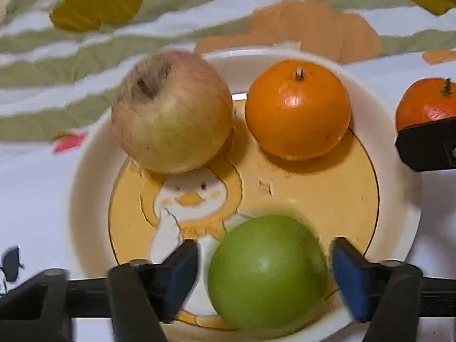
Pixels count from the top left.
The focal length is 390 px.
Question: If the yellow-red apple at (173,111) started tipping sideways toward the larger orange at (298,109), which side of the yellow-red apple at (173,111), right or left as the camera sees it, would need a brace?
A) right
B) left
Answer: A) right

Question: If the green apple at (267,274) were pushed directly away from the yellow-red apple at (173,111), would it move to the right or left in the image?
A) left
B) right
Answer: B) right

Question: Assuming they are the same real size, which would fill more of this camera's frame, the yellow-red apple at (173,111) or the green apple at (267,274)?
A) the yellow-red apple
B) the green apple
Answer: B) the green apple

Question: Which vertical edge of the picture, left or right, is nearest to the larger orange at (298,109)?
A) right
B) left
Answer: A) right

